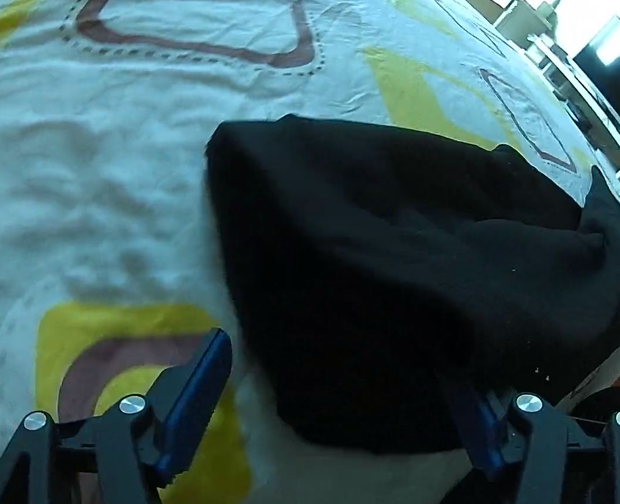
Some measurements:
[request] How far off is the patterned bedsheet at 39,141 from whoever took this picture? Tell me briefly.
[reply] 12.8 centimeters or so.
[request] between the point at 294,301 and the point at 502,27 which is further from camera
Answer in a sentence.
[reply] The point at 502,27 is the farther one.
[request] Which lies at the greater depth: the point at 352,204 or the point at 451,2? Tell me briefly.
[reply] the point at 451,2
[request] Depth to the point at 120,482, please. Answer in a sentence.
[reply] I'd estimate 5.0 centimeters.
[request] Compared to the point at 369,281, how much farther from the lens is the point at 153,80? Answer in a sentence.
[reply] My estimate is 6.1 centimeters.
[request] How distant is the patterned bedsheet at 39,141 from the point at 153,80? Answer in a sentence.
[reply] That's roughly 7.7 centimeters.
